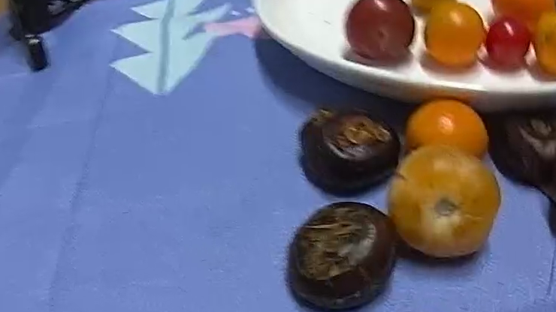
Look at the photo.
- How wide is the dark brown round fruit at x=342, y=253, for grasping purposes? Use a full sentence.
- A gripper closing on the dark brown round fruit at x=342, y=253 needs an opening of about 0.037 m.
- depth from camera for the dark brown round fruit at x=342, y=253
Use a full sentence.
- Judging by eye, the dark brown round fruit at x=342, y=253 is 0.155 m from the camera.
